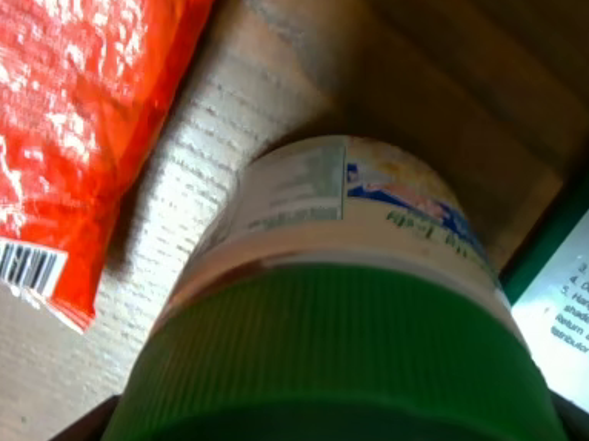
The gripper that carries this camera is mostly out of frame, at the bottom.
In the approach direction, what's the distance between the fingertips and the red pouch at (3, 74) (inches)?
Around 0.8 in

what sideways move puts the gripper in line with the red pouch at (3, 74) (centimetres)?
5.4 cm left

